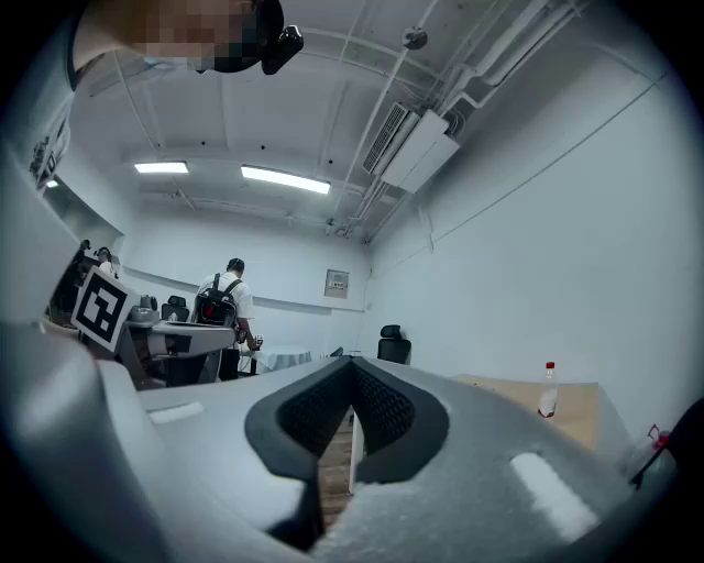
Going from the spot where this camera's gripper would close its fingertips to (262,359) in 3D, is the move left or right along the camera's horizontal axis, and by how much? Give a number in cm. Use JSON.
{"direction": "left", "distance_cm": 92.0}

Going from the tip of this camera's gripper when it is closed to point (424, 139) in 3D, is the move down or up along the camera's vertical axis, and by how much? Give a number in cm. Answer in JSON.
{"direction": "up", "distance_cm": 134.3}

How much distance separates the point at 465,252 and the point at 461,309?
0.517 meters

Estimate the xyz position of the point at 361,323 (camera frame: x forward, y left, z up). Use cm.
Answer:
(309.2, -15.1, -93.4)

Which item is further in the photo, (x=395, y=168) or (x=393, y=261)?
(x=393, y=261)

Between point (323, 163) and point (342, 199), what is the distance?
70.0 centimetres

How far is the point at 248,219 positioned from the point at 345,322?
271.4cm

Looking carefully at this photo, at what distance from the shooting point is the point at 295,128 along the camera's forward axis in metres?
1.585

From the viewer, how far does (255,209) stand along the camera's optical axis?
2635 mm

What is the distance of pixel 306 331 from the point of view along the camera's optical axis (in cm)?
277.8

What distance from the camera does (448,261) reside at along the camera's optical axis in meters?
1.532

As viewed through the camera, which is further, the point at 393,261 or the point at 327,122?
the point at 393,261

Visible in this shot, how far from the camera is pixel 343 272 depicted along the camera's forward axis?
125.95 inches

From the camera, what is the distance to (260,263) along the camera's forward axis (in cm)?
271.6

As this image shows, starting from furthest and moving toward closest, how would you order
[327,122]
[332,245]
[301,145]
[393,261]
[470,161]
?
[332,245] > [393,261] > [301,145] > [327,122] > [470,161]

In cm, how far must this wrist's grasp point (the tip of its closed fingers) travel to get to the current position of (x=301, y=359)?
198.3

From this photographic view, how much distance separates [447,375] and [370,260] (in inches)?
100.04

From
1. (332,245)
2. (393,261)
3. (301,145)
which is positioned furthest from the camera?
(332,245)

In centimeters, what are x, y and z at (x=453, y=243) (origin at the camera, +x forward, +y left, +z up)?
(148.8, -99.4, 31.2)

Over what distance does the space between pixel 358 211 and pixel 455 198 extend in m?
1.580

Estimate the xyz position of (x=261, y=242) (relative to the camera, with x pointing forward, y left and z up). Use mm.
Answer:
(2792, 1691, 597)

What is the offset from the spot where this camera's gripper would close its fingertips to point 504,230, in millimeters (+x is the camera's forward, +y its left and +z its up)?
(879, -1157, 393)

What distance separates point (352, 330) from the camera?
3.005 m

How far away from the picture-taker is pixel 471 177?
4.253 feet

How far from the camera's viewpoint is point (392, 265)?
2.582m

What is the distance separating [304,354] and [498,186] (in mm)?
2591
